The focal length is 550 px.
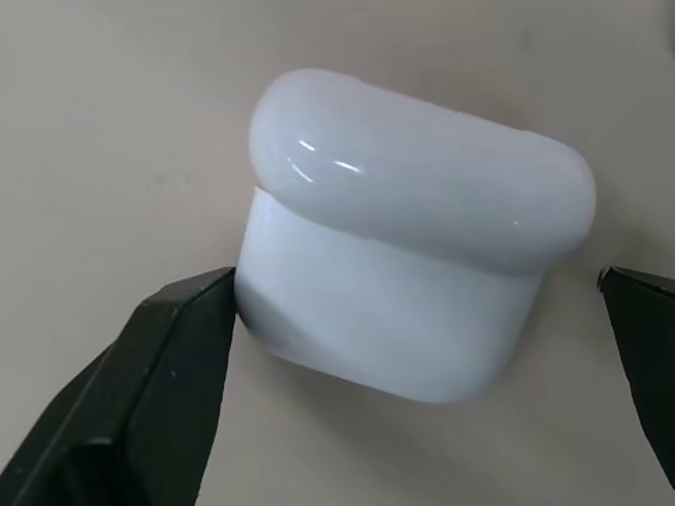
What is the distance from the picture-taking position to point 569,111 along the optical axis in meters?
0.10

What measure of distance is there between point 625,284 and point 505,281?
2.2 centimetres

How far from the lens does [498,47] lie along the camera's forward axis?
3.81 inches

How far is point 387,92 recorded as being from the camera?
83 millimetres

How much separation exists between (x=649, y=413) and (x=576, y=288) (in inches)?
1.02

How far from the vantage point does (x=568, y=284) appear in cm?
9.9

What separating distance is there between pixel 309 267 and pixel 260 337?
0.058 feet

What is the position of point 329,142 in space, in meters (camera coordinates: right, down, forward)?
(-0.001, -0.015, 0.077)

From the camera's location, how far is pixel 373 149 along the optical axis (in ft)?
0.25

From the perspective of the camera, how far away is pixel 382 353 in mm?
87

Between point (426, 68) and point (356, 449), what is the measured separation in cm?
7.2

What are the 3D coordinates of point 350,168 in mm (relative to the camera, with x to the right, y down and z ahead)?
(2, -12, 77)

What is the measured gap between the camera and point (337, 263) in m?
0.08

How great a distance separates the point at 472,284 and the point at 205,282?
41 millimetres

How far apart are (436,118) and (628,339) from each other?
0.159ft

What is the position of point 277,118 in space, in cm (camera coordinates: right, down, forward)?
(-0.8, -1.9, 7.9)

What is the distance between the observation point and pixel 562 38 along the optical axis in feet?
0.31

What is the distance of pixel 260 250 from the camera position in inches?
3.38
